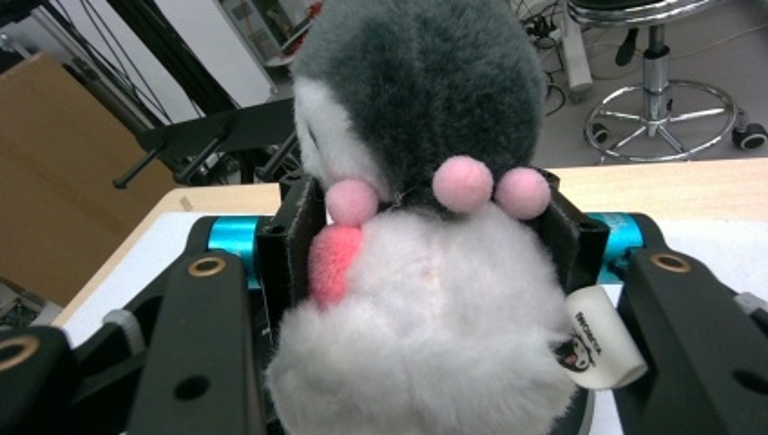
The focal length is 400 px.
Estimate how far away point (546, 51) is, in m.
1.643
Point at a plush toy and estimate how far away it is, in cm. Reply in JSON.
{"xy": [424, 330], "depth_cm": 7.5}
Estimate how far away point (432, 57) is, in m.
0.081
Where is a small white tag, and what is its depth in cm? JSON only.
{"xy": [600, 359], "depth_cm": 7.0}
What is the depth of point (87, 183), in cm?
165.7
